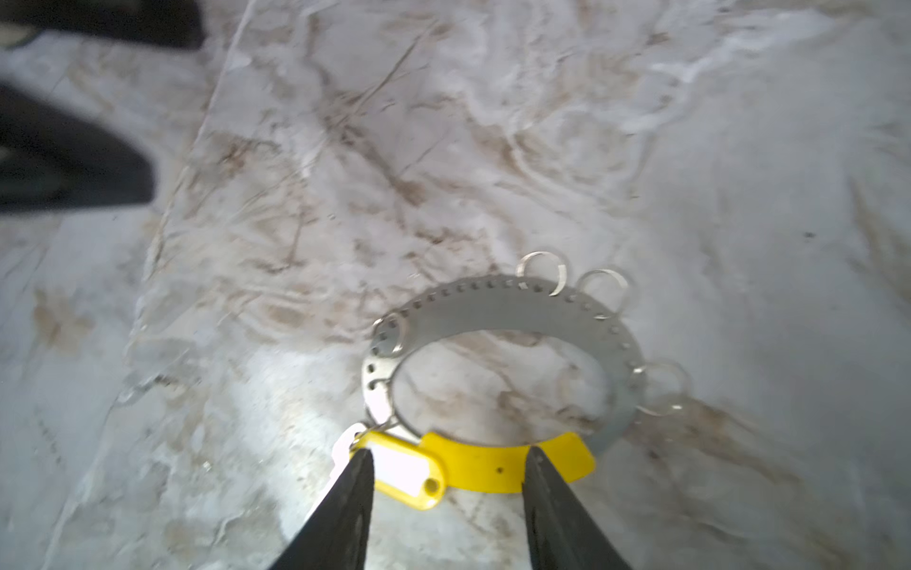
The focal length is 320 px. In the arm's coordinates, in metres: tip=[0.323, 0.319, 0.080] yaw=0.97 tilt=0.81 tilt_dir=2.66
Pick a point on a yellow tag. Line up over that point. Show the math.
Yellow tag: pixel (409, 473)
Going straight down, the gripper lands at: (460, 439)
Gap right in the picture ≈ -0.024 m
Gap up in the picture ≈ -0.014 m
Picture right, in the arm's axes = (cos(yaw), sin(yaw)) = (cos(0.97), sin(0.97)) = (0.565, 0.825)
Picture up, in the arm's axes = (-sin(yaw), cos(yaw)) = (-0.825, 0.565)
Move = gap right · picture right + gap up · picture up = -0.024 · (0.565, 0.825) + (-0.014) · (-0.825, 0.565) = (-0.002, -0.028) m
Target = tip + move = (0.323, 0.319) + (-0.002, -0.028) = (0.321, 0.291) m
Length of the move = √((-0.002)² + (-0.028)²) = 0.028 m
Already lined up (within 0.02 m)? 0.028 ≥ 0.02, so no
